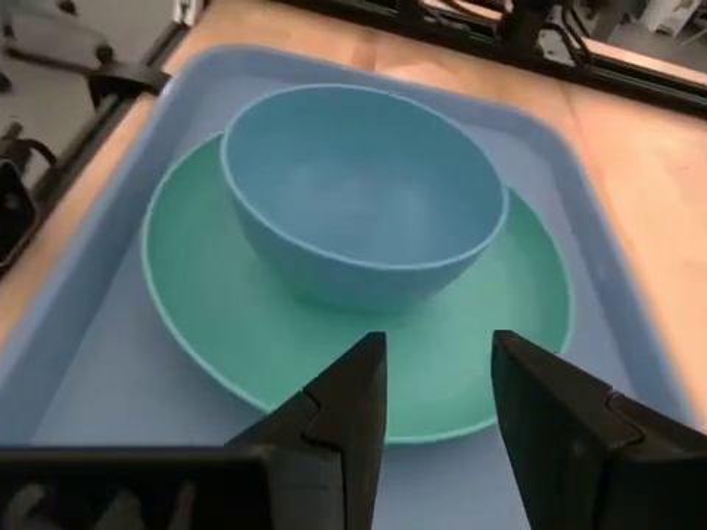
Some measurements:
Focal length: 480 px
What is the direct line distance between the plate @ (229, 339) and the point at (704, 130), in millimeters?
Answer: 664 mm or so.
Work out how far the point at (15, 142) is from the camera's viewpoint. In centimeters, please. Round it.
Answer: I'd estimate 28 cm.
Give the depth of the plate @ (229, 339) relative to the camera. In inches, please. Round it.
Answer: 10 in, roughly.
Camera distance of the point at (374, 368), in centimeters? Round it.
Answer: 8 cm, roughly.
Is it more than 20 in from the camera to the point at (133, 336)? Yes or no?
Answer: no
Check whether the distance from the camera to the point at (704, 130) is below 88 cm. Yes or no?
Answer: yes
